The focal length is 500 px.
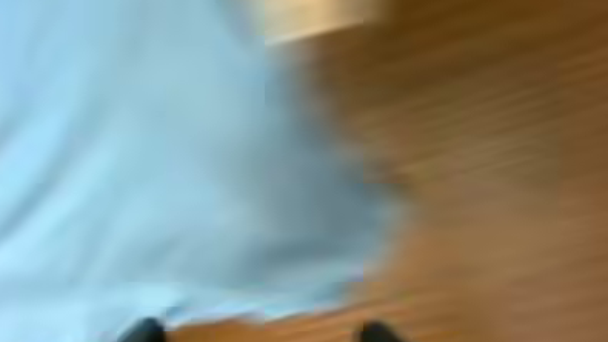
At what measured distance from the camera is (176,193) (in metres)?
0.21

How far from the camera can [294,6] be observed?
6.30 inches

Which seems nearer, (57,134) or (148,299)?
(57,134)

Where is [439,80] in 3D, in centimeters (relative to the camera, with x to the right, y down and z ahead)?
(4.4, -3.0, 16.7)

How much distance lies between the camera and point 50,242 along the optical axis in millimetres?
232

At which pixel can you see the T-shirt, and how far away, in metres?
(50,151), 0.203 metres

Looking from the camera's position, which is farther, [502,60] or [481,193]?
[481,193]

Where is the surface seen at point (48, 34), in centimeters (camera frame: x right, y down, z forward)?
(-9.4, -5.0, 17.6)

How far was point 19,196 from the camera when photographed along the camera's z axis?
0.22 meters

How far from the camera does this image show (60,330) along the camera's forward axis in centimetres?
26.9

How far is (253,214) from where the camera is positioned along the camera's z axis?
207 millimetres

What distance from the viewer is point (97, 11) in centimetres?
16.9

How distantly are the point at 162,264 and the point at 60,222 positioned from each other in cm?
5.1

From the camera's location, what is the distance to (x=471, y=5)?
15.4 cm

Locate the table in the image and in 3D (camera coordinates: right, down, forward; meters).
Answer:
(542, 196), at (0.084, 0.009, 0.185)

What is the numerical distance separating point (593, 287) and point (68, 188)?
0.719 ft

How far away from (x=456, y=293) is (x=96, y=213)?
160 mm

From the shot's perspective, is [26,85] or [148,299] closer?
[26,85]
